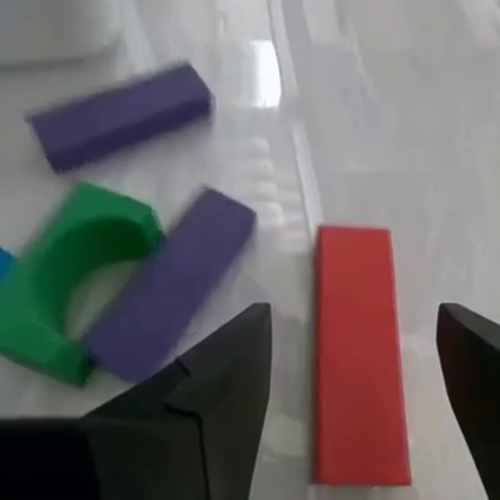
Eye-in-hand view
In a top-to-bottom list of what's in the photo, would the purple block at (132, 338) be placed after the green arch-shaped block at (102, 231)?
Yes.
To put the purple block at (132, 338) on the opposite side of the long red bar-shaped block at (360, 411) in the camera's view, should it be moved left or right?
Right.
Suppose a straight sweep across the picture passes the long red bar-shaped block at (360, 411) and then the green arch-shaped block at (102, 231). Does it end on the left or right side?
Left.
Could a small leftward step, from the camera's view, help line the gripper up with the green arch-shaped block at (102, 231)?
Yes.
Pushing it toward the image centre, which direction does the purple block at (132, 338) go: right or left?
Right.
